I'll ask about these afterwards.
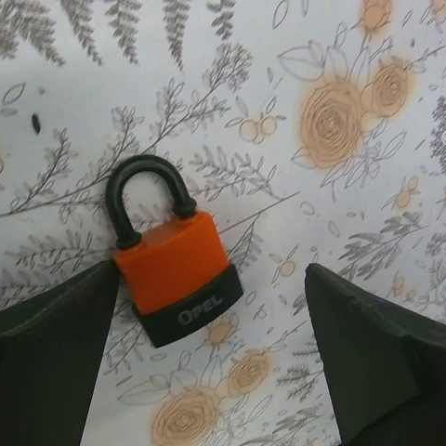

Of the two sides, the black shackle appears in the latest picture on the left.
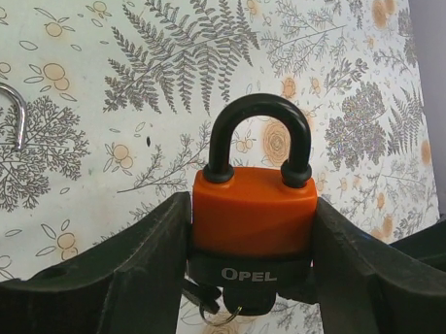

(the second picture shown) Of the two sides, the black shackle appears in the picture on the right.
